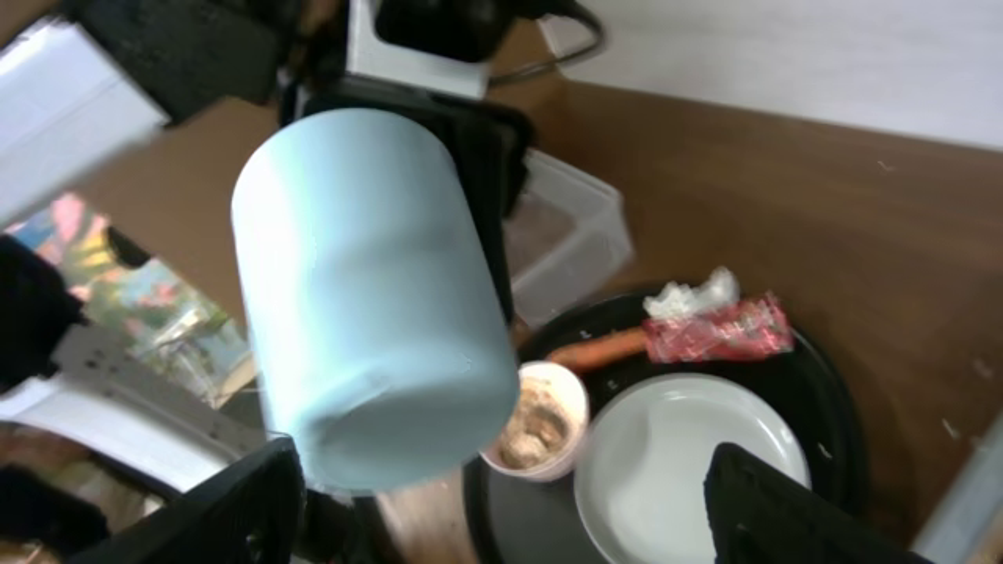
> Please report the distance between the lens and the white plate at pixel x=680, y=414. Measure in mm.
Around 477 mm.
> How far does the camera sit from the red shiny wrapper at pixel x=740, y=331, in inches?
Around 19.1 in.
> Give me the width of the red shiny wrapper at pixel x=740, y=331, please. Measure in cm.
4.8 cm, roughly.
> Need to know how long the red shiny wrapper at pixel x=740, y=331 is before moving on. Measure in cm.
It's 13.1 cm long.
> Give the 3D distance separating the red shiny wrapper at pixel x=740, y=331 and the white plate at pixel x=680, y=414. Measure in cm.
Straight line: 9.8 cm.
